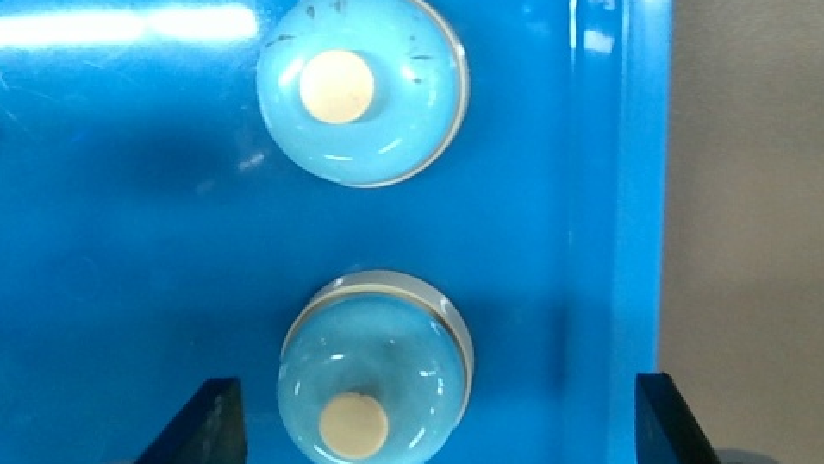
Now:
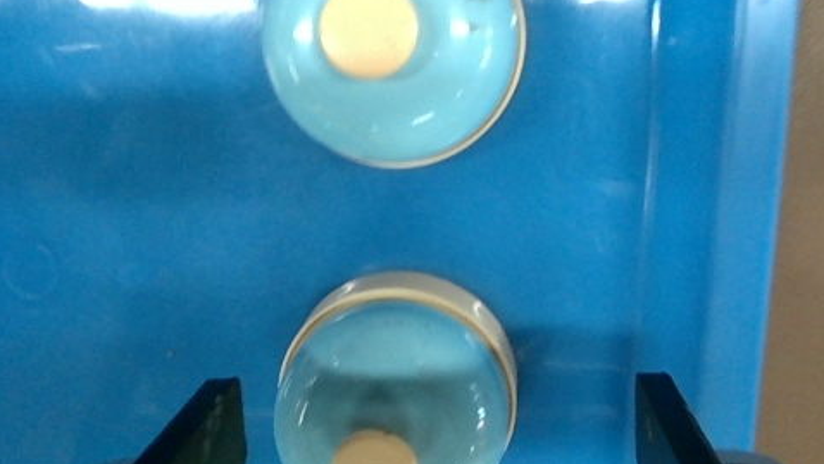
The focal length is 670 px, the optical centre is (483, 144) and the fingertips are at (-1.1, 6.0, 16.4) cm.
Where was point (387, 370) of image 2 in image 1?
[364, 348]
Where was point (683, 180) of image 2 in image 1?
[593, 185]
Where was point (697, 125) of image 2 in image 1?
[601, 141]
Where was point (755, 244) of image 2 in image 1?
[647, 231]
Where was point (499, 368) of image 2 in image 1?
[454, 343]
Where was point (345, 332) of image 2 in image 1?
[331, 319]
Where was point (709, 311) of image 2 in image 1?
[615, 285]
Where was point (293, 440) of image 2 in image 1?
[292, 406]
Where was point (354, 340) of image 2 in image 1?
[338, 326]
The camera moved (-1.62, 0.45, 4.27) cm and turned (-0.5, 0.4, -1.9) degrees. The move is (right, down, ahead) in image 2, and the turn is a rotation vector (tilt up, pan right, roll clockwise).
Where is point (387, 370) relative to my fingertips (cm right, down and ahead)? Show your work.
Match in image 1: (364, 348)
Lens distortion: small
Without the rotation = (364, 348) rotated by (0.5, -0.4, 1.9) degrees = (353, 338)
Parallax in x = 353 - 387 = -34 px
Pixels from centre = 353 - 483 = -130 px
Depth = (focal length * move right - pixels from centre * move ahead) / parallax = (670 * (-1.62) - (-130) * 4.27) / (-34) = (-1085.4 - (-555.1)) / (-34) = -530.3 / (-34) = 15.6 cm
Right of the camera = (x - centre x) * depth / focal length = (387 - 483) * 15.6 / 670 = -2.2 cm
Down from the camera = (y - centre y) * depth / focal length = (370 - 144) * 15.6 / 670 = 5.3 cm
From the fingertips = (right, down, depth) - fingertips = (-2.2, 5.3, 15.6) - (-1.1, 6.0, 16.4) = (-1.1, -0.7, -0.8) cm
Is that point where the fingertips would close? yes
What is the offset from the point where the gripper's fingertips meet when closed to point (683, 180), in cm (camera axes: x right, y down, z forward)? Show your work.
Match in image 1: (593, 185)
Lens distortion: small
Without the rotation = (593, 185) rotated by (0.5, -0.4, 1.9) degrees = (587, 183)
Parallax in x = 587 - 683 = -96 px
Pixels from centre = 587 - 483 = 104 px
Depth = (focal length * move right - pixels from centre * move ahead) / parallax = (670 * (-1.62) - 104 * 4.27) / (-96) = (-1085.4 - 444.08) / (-96) = -1529.48 / (-96) = 15.9 cm
Right of the camera = (x - centre x) * depth / focal length = (683 - 483) * 15.9 / 670 = 4.7 cm
Down from the camera = (y - centre y) * depth / focal length = (180 - 144) * 15.9 / 670 = 0.9 cm
From the fingertips = (right, down, depth) - fingertips = (4.7, 0.9, 15.9) - (-1.1, 6.0, 16.4) = (5.8, -5.1, -0.5) cm
Is that point where the fingertips would close? no
